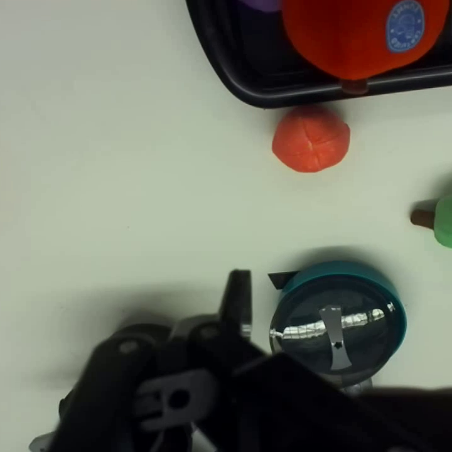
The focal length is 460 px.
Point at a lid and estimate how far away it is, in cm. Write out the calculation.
Location: (336, 326)
Edges: (283, 294), (392, 353)
Span in the image = √((392 - 283)² + (353 - 294)²) = 124 px
True span ≈ 10.9 cm
Distance = focal length × true span / span in the image = 460 × 10.9 / 124 = 40.4 cm
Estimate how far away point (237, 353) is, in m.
0.106
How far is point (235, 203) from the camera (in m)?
0.375
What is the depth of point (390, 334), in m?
0.392
